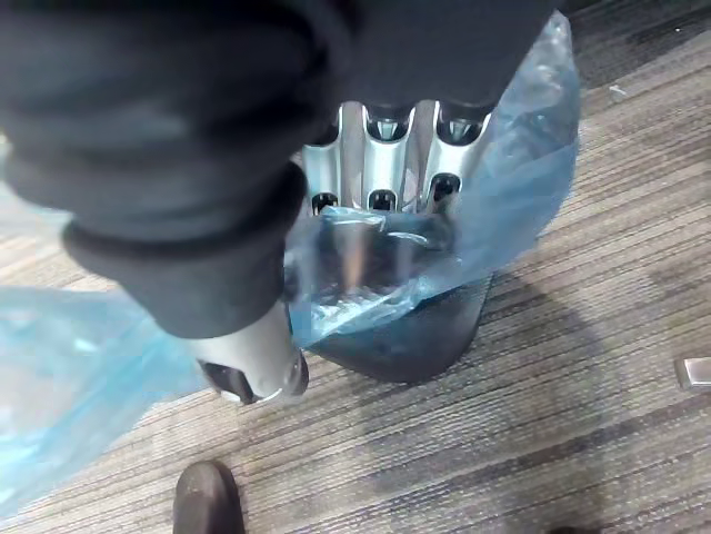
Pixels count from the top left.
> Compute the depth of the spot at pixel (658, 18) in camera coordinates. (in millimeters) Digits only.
418
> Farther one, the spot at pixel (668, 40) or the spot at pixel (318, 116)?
spot at pixel (668, 40)
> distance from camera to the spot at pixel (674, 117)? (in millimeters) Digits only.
425
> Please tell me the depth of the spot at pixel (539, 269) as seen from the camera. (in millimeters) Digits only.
382
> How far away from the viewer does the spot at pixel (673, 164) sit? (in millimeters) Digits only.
398
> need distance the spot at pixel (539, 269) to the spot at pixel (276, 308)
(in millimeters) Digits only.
386
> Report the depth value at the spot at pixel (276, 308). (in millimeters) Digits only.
79
